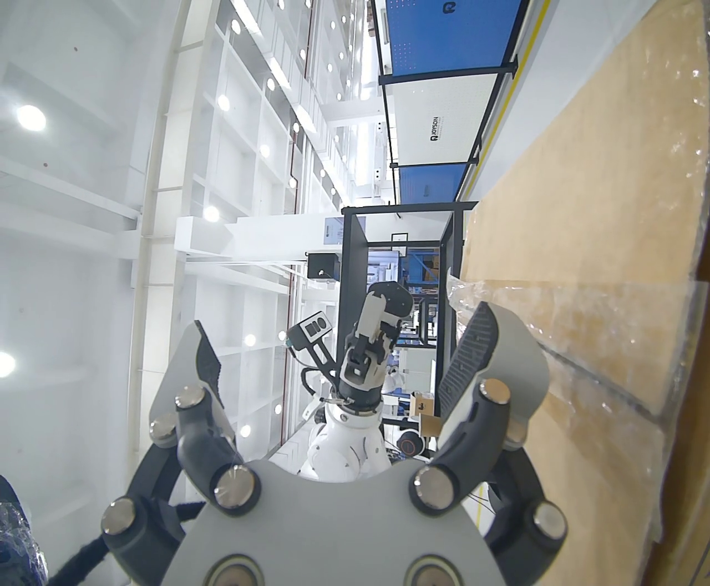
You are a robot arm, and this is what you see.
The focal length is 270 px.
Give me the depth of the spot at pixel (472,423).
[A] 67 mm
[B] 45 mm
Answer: A
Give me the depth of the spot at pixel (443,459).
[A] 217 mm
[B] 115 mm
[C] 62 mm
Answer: C
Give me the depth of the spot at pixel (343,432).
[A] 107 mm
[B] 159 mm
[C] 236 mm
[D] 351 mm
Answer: D
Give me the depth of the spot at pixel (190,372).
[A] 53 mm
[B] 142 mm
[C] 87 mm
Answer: C
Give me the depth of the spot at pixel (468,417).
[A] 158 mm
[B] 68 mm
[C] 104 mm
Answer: B
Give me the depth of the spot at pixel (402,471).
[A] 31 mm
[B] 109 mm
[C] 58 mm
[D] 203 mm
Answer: C
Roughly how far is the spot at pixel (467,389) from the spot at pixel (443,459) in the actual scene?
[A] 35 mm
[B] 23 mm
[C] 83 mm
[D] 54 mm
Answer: B
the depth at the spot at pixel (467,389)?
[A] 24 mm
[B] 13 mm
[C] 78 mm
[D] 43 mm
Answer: C
